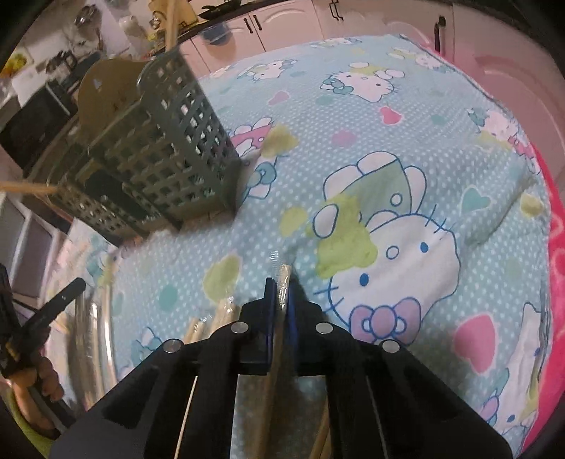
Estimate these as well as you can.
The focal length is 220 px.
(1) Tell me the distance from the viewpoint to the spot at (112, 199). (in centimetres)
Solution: 14.4 cm
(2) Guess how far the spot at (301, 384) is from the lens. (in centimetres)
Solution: 9.4 cm
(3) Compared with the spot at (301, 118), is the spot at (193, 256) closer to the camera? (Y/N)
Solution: Y
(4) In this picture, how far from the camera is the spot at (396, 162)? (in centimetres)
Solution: 12.4 cm
